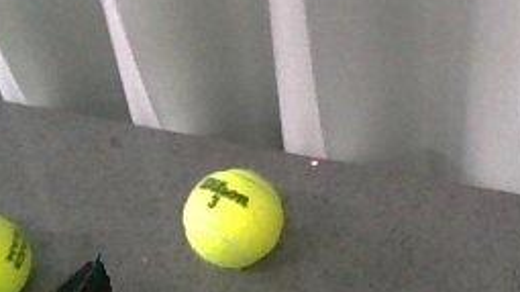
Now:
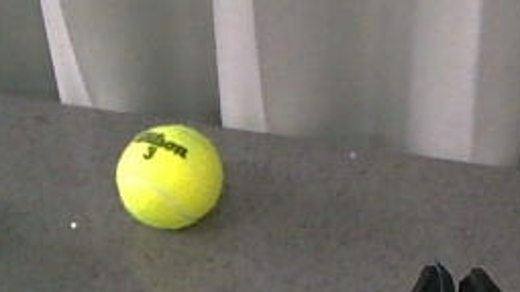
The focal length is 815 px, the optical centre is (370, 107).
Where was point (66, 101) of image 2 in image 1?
[136, 121]
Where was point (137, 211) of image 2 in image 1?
[203, 253]
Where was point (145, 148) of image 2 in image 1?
[209, 196]
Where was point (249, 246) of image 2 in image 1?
[308, 284]
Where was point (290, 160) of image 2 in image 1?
[348, 189]
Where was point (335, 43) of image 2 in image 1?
[392, 77]
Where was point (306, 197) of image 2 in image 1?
[363, 230]
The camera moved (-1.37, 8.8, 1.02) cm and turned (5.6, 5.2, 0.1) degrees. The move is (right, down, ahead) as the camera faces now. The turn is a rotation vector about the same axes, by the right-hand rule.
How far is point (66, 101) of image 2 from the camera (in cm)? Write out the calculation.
In image 1: (136, 121)
Lens distortion: small
Without the rotation = (136, 121) rotated by (-5.6, -5.2, -0.1) degrees = (52, 203)
Disparity in y = 203 - 101 = 102 px
Pixels from centre = 203 - 107 = 96 px
Depth = (focal length * move down - pixels from centre * move ahead) / disparity = (815 * 8.8 - 96 * 1.02) / 102 = (7172 - 97.92) / 102 = 7074.08 / 102 = 69.4 cm
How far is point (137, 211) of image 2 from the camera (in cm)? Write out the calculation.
In image 1: (203, 253)
Lens distortion: small
Without the rotation = (203, 253) rotated by (-5.6, -5.2, -0.1) degrees = (120, 342)
Disparity in y = 342 - 211 = 131 px
Pixels from centre = 342 - 107 = 235 px
Depth = (focal length * move down - pixels from centre * move ahead) / disparity = (815 * 8.8 - 235 * 1.02) / 131 = (7172 - 239.7) / 131 = 6932.3 / 131 = 52.9 cm
